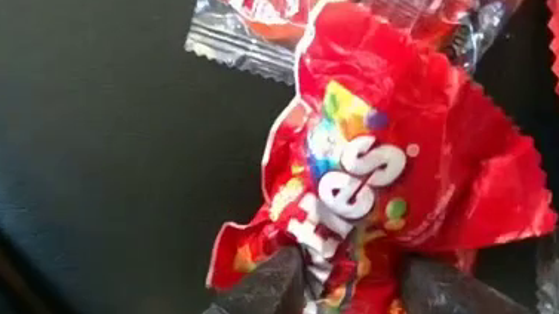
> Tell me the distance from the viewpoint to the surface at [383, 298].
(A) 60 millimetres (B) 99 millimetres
(B)
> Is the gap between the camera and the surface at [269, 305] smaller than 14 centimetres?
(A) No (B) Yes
(B)
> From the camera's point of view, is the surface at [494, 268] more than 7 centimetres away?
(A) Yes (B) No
(A)
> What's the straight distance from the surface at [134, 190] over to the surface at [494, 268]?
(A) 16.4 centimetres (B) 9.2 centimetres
(B)
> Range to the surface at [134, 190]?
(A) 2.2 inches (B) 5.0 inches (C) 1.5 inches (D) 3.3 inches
(B)
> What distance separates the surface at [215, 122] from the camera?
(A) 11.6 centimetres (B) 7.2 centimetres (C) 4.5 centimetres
(A)
